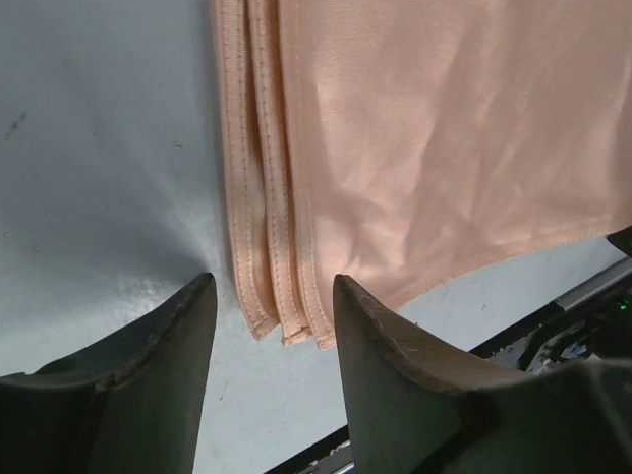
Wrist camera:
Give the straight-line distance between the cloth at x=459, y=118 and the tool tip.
roughly 9.3 centimetres

